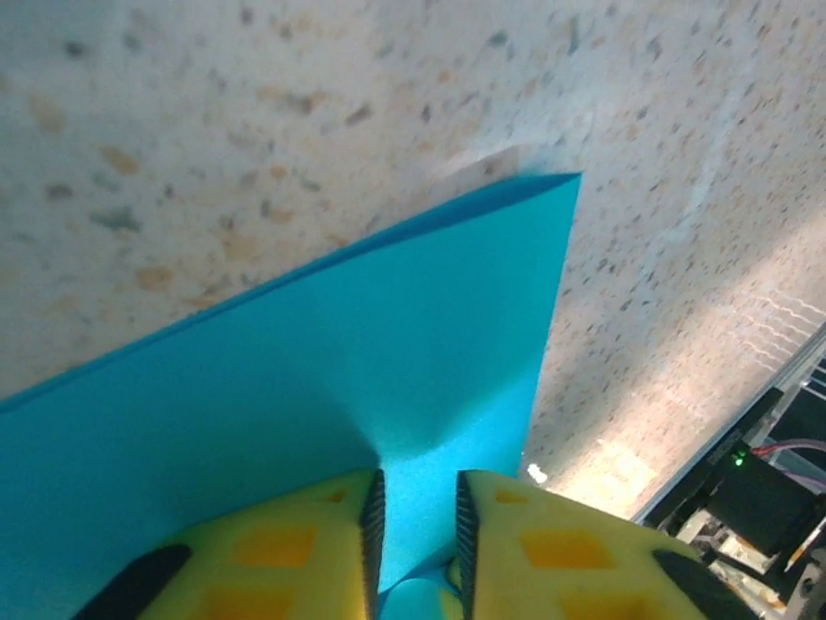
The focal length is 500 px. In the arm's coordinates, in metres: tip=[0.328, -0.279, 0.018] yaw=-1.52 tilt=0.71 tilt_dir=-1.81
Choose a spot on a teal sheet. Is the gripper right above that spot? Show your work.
Teal sheet: pixel (391, 355)
Spot straight below the gripper: (405, 478)
Offset right in the picture ~ -0.002 m
Offset up in the picture ~ 0.034 m
Picture right, in the arm's axes = (cos(yaw), sin(yaw)) = (cos(-1.52), sin(-1.52)) = (0.051, -0.999)
Picture up, in the arm's axes = (-sin(yaw), cos(yaw)) = (0.999, 0.051)
Move = offset right * picture right + offset up * picture up = -0.002 * (0.051, -0.999) + 0.034 * (0.999, 0.051) = (0.034, 0.004) m
New position = tip + move = (0.328, -0.279) + (0.034, 0.004) = (0.362, -0.275) m
Length of the move = sqrt(0.034**2 + 0.004**2) = 0.034 m
Lined up (within 0.02 m)? 0.034 >= 0.02, so no
